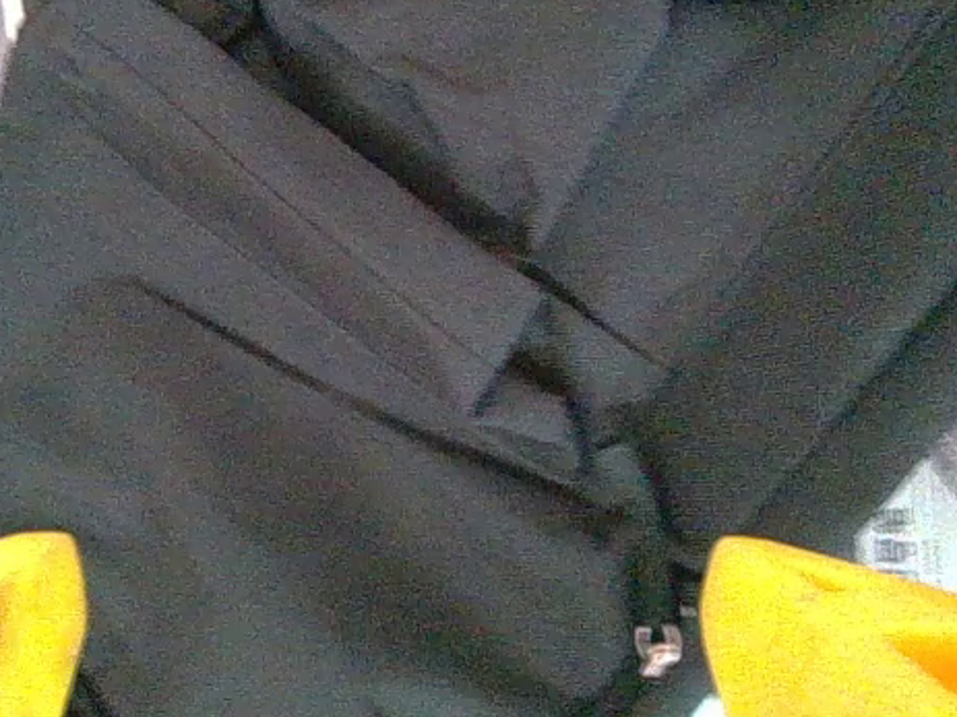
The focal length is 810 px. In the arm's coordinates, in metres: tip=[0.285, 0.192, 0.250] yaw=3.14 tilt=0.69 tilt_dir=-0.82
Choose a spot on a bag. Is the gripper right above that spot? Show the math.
Bag: at (511, 195)
Where the gripper would land: (652, 414)
Error right in the picture ≈ -0.035 m
Error up in the picture ≈ 0.059 m
Picture right, in the arm's axes = (cos(yaw), sin(yaw)) = (cos(3.14), sin(3.14)) = (-1.000, 0.002)
Picture up, in the arm's axes = (-sin(yaw), cos(yaw)) = (-0.002, -1.000)
Move = error right × picture right + error up × picture up = -0.035 × (-1.000, 0.002) + 0.059 × (-0.002, -1.000) = (0.035, -0.059) m
New position = tip + move = (0.285, 0.192) + (0.035, -0.059) = (0.320, 0.133) m
Distance to move = √(0.035² + (-0.059)²) = 0.069 m
Lined up (within 0.02 m)? 0.069 ≥ 0.02, so no
